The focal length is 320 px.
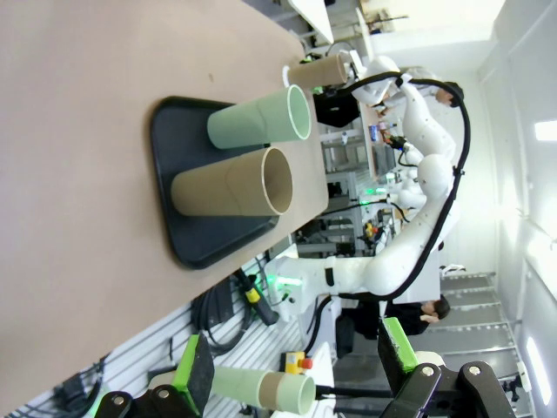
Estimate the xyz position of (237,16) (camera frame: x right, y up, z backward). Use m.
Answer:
(-0.096, 0.456, -0.627)

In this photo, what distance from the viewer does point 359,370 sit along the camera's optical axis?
150.61 inches

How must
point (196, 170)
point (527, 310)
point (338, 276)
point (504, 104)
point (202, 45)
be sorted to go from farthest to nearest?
point (504, 104) > point (527, 310) > point (338, 276) > point (202, 45) > point (196, 170)

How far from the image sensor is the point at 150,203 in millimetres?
402

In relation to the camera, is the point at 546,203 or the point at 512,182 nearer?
the point at 546,203

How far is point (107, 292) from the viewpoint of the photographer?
328mm

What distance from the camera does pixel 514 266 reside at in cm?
336.4

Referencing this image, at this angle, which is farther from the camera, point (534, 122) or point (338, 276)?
point (534, 122)

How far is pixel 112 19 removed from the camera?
13.11 inches

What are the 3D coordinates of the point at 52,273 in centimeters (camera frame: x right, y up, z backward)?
(-23.5, -6.2, -26.6)

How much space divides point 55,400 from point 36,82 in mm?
438

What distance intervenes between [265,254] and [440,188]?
0.562 meters

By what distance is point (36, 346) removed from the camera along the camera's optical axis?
0.234 meters

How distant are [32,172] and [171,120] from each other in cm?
23.5

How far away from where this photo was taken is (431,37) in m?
3.186

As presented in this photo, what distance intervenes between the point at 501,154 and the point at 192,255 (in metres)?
4.751

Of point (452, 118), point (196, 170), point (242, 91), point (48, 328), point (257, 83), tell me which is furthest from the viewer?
point (452, 118)

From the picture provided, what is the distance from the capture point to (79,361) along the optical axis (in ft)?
0.906

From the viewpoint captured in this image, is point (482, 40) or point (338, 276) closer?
point (338, 276)

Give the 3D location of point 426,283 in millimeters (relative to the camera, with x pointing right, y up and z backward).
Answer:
(1103, -514, -2151)

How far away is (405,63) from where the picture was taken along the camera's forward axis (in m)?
3.659

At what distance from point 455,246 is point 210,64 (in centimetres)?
501.8

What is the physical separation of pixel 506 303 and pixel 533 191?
5.688 feet
